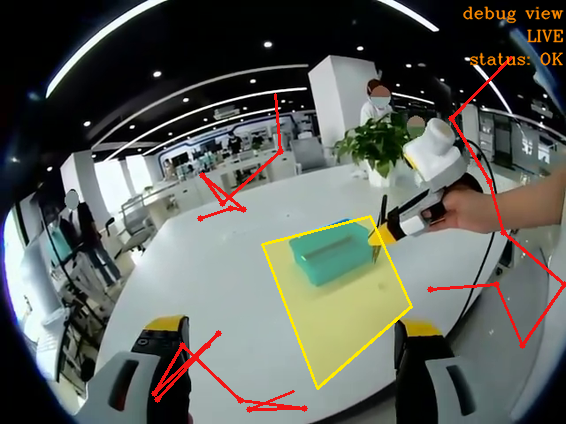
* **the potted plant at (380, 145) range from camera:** 58 cm
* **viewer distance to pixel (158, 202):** 272 cm
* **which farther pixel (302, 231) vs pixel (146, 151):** pixel (146, 151)
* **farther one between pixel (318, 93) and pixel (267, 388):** pixel (318, 93)
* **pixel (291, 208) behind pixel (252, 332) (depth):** 44 cm
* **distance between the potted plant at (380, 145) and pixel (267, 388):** 75 cm
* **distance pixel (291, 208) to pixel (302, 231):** 19 cm
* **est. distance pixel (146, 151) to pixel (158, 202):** 346 cm
